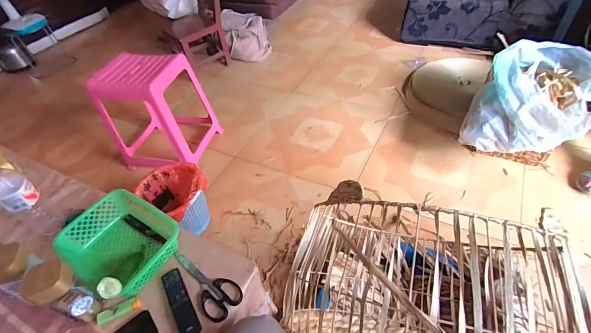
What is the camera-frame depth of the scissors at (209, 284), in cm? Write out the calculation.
Opposite edges: (178, 252), (214, 322)
Real size across the view ~ 16.2 cm
Apparent size = sqrt((214 - 178)**2 + (322 - 252)**2) = 79 px
Focal length ~ 310 px
Depth = focal length * real size / apparent size = 310 * 16.2 / 79 = 63.6 cm
